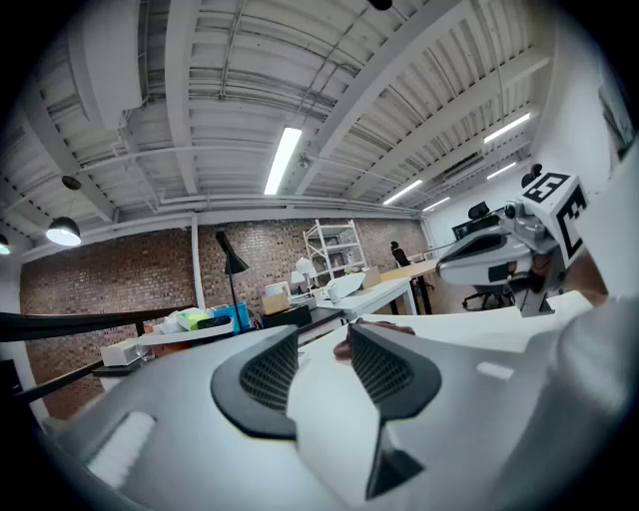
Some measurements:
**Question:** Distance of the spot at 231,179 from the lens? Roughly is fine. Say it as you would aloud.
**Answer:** two hundred thirty-four centimetres

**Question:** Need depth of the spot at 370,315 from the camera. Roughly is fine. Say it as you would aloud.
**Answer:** fifty centimetres

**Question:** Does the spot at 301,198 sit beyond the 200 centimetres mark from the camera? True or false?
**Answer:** true

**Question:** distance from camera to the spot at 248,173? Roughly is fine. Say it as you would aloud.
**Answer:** two hundred thirty-five centimetres

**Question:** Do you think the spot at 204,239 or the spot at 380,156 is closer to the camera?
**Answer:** the spot at 204,239

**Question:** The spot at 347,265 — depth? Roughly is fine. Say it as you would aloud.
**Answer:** three hundred one centimetres

